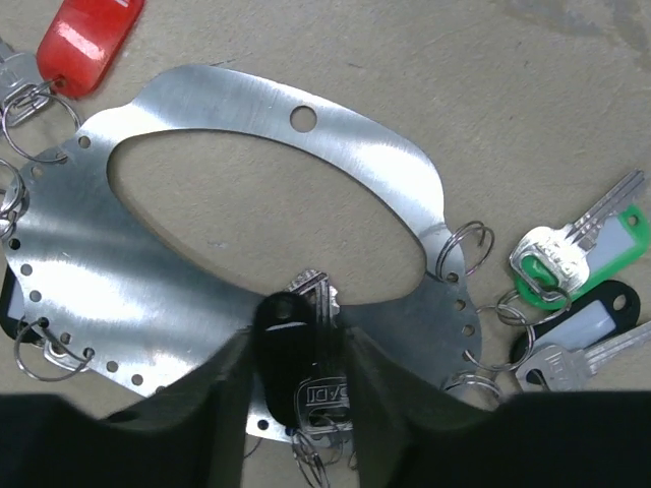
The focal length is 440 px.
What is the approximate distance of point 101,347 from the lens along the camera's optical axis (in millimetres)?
157

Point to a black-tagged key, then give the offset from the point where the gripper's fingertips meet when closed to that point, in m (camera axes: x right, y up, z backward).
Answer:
[283, 356], offset (-0.005, -0.009, 0.003)

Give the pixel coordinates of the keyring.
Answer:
[53, 352]

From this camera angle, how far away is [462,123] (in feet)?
0.499

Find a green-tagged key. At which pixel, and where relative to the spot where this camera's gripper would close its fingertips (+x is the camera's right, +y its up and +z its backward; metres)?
(578,254), offset (0.095, 0.024, -0.007)

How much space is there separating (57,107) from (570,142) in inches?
6.99

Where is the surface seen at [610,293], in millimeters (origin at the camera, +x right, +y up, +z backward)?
(99, -17, -157)

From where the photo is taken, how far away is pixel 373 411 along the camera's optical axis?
88mm

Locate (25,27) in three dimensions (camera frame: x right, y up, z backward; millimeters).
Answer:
(-104, 75, -147)

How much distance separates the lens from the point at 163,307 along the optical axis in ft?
0.513

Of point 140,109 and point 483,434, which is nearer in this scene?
point 483,434

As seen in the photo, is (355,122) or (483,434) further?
(355,122)

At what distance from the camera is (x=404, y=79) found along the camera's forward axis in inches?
5.93

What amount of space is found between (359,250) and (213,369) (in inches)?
2.81

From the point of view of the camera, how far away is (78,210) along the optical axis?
153 mm

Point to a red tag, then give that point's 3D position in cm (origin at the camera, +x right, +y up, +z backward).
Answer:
(87, 36), at (-8.0, 7.0, -14.4)

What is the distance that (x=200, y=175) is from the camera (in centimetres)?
15.3

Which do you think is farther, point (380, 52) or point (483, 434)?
point (380, 52)

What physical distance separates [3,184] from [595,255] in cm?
21.0

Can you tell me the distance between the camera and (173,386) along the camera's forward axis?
0.294 ft

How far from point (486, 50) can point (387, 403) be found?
4.86 inches

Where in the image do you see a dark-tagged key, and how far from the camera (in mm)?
[578, 325], 158 mm
